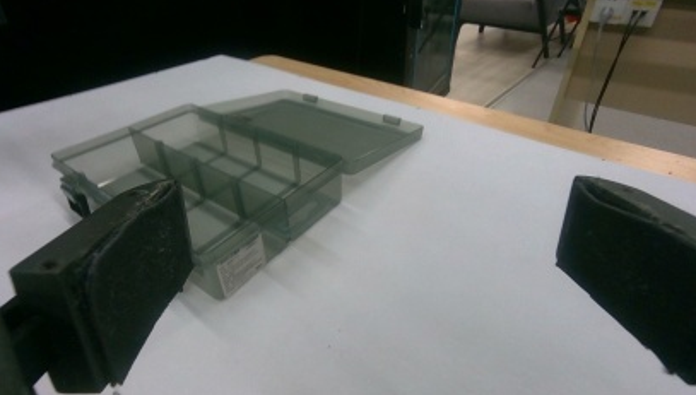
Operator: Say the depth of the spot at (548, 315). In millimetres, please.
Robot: approximately 210 millimetres
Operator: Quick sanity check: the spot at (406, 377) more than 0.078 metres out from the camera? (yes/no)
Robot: yes
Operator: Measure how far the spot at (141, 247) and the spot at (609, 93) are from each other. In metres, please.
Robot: approximately 1.556 metres
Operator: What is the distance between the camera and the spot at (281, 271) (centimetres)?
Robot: approximately 24.6 centimetres
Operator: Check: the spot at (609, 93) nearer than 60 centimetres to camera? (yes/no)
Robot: no
